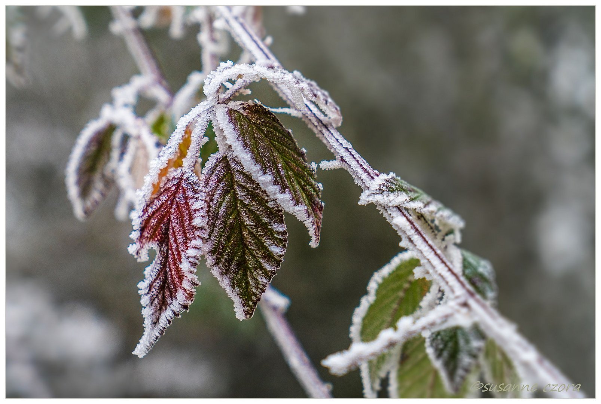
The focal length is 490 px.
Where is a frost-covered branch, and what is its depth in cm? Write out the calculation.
Pixel: (402, 219)
Edge pixels: (216, 9), (568, 394)
Span in pixels = √((568 − 216)² + (394 − 9)²) = 522 px
Actual span ≈ 14.5 cm
Depth = focal length × actual span / span in pixels = 490 × 14.5 / 522 = 13.6 cm
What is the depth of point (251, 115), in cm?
13.9
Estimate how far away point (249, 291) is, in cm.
13.2
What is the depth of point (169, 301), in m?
0.130
